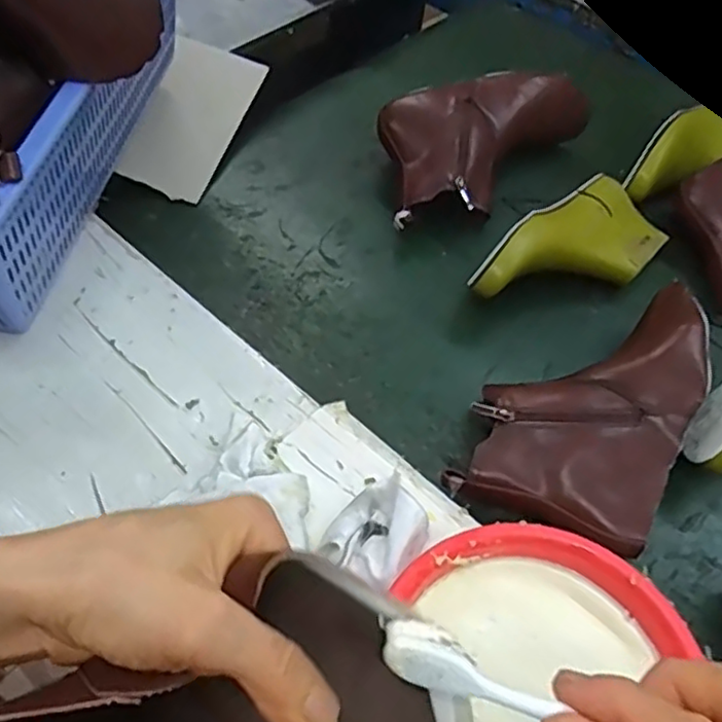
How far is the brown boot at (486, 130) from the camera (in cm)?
74.1
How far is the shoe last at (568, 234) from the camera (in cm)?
65.7
